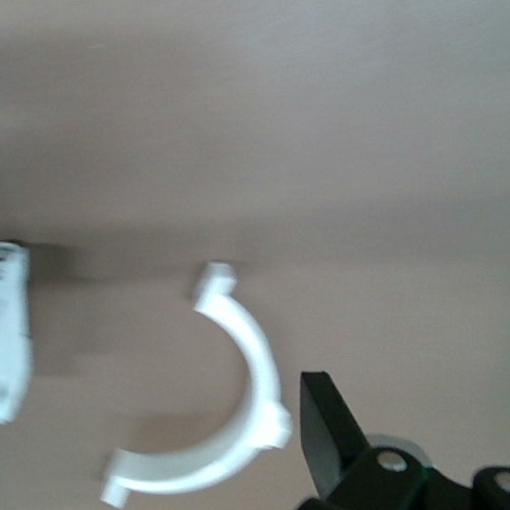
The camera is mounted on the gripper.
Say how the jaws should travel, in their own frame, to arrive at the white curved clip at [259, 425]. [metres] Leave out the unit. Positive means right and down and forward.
[0.056, 0.082, 0.115]
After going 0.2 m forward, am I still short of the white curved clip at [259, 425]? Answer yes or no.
No
